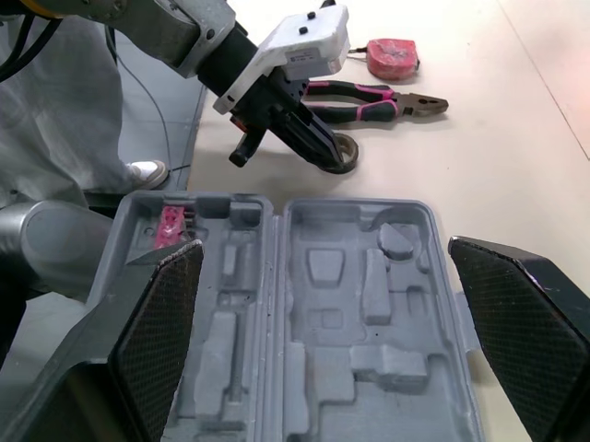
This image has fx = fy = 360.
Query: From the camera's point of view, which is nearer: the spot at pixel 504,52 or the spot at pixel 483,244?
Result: spot at pixel 483,244
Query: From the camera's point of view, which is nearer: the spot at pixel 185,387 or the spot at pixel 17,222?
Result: spot at pixel 185,387
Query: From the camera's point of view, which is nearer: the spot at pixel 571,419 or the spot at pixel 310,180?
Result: spot at pixel 571,419
